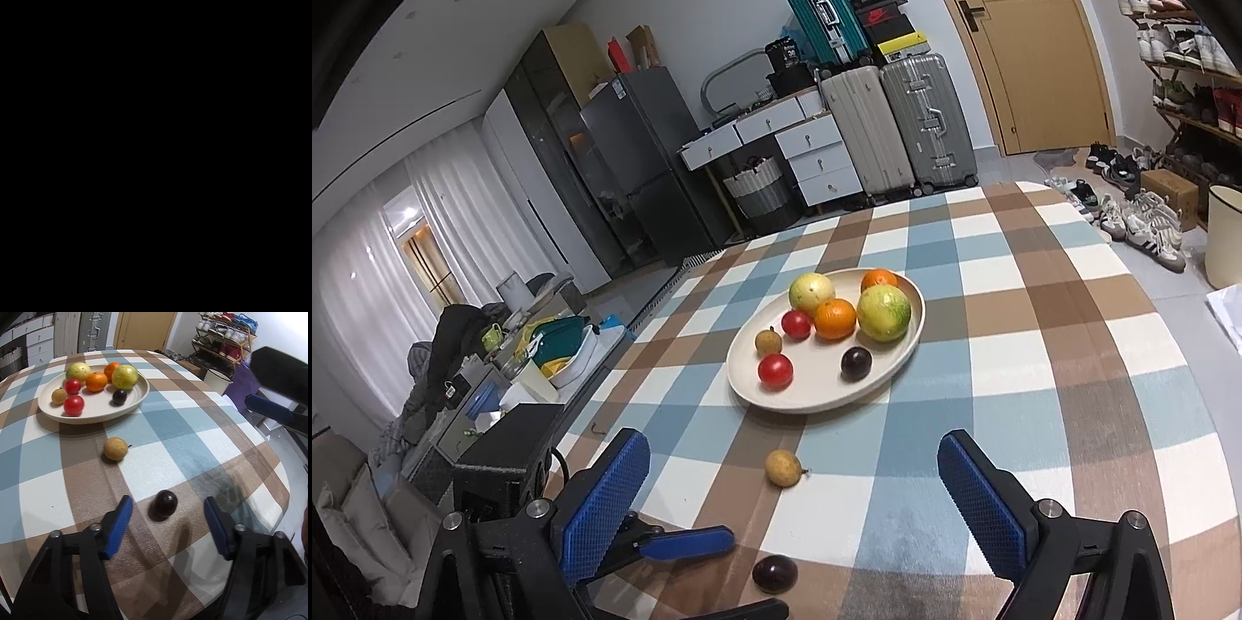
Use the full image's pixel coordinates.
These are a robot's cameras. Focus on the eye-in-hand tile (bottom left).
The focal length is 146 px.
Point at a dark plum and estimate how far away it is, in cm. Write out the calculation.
Pixel: (165, 506)
Edges: (159, 515), (171, 491)
Span in pixels = sqrt((171 - 159)^2 + (515 - 491)^2) = 27 px
Actual span: about 3.1 cm
Distance from the camera = focal length * actual span / span in pixels = 146 * 3.1 / 27 = 16.8 cm
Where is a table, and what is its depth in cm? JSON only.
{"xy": [196, 463], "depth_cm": 23.9}
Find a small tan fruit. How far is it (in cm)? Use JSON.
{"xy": [115, 449], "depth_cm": 18.2}
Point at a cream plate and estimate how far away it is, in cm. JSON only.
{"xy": [96, 416], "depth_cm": 19.3}
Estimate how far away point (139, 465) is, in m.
0.207
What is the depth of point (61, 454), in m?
0.176
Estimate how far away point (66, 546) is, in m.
0.058
